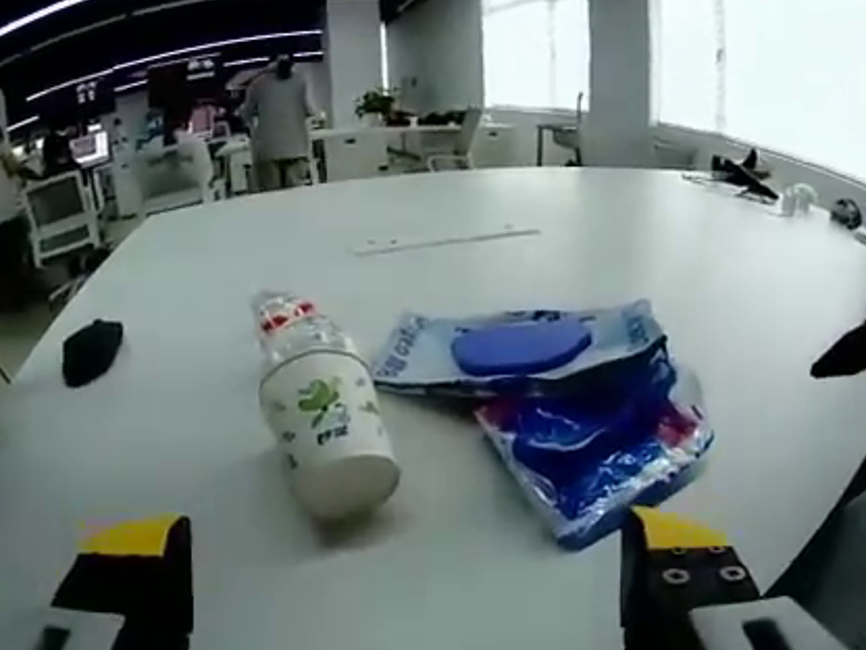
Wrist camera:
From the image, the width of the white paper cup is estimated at 5cm.
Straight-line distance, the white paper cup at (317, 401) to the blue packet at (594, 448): 16cm.
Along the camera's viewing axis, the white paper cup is 22cm out.
